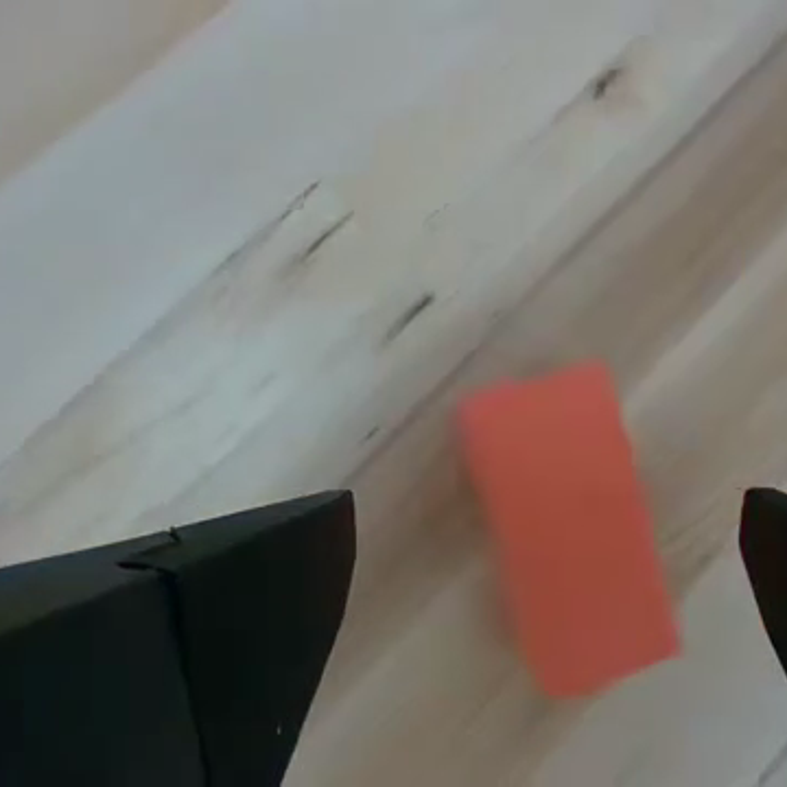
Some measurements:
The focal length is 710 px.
Q1. What distance lies between the orange block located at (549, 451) and the tips of the gripper?
A1. Approx. 2.8 centimeters

